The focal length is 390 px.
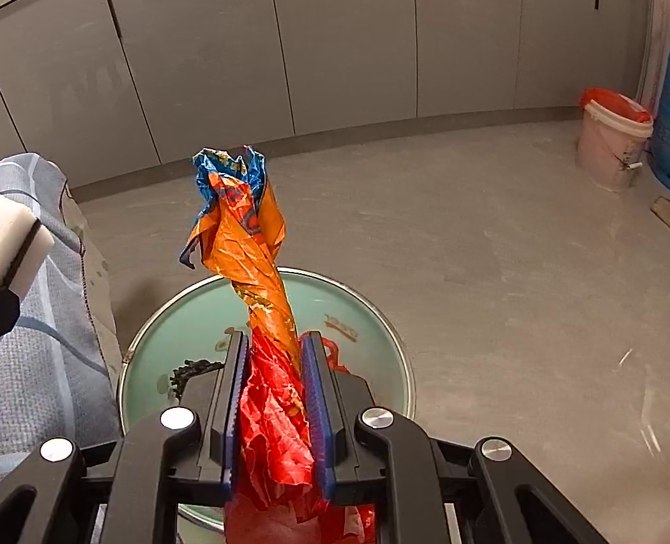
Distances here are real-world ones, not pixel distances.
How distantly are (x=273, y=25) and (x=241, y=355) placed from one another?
40.95 inches

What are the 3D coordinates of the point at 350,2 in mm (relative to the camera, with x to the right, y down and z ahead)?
(72, -721, 888)

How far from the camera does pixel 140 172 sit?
1.101m

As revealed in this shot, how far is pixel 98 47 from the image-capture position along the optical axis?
30.84 inches

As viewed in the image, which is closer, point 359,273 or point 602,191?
point 359,273

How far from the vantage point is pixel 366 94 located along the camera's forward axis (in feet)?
3.624

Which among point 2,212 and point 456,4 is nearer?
point 2,212

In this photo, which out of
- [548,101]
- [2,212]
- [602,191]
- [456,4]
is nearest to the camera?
[2,212]

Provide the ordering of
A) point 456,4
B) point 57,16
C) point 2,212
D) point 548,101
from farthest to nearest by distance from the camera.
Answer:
point 548,101 > point 456,4 > point 57,16 > point 2,212

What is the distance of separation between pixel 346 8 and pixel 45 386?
1.084 m

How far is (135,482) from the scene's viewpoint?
0.175 ft

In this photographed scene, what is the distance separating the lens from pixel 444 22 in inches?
38.47

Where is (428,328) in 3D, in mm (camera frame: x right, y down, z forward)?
(188, 112, 767)

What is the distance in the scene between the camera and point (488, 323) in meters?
0.764

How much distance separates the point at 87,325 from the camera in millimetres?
277

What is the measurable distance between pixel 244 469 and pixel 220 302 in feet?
0.894

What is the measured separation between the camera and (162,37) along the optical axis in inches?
32.57

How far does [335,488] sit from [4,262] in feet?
0.437

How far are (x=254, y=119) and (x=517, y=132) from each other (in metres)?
0.939

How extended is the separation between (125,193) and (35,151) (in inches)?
13.52

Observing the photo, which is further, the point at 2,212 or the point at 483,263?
the point at 483,263

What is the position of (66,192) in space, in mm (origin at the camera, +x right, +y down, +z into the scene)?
(-410, -120, 498)

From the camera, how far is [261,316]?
125 millimetres
